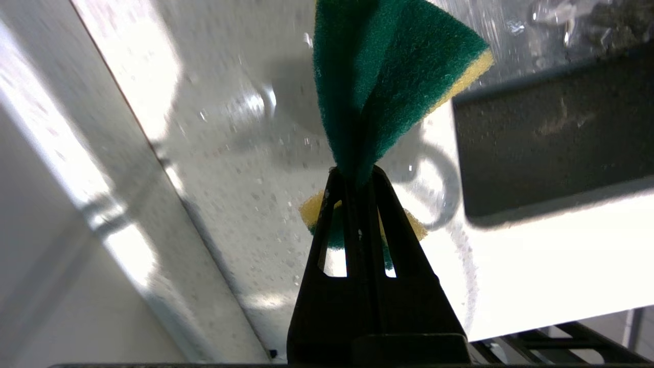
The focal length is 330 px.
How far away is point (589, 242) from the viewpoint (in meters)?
0.205

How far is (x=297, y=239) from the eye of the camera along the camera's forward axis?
19.4cm

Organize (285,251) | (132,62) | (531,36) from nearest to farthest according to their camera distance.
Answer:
(132,62)
(285,251)
(531,36)

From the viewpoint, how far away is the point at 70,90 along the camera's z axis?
13.8 centimetres

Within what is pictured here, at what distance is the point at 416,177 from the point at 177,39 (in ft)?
0.440

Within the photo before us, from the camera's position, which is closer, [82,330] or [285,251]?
[82,330]

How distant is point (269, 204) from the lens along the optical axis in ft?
0.594

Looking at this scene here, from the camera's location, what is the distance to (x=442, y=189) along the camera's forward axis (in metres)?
0.182

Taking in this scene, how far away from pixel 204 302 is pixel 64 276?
2.88 inches

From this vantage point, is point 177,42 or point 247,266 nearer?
point 177,42

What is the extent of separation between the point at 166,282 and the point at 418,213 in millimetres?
139

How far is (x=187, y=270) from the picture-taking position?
179 millimetres

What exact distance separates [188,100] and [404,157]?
11.1 cm

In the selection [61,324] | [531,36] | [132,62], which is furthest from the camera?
[531,36]

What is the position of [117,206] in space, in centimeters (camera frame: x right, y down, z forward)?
(-9.4, 0.8, 14.9)

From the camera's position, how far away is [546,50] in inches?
13.73

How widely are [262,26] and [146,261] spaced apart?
123mm

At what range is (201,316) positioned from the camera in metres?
0.181

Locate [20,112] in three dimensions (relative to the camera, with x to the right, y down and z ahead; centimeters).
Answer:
(-11.5, -2.9, 12.4)

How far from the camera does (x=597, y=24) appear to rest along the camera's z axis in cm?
33.5

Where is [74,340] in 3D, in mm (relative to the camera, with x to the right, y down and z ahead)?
(-94, 56, 123)

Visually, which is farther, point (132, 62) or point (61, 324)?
point (132, 62)

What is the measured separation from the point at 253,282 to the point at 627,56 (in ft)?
1.366
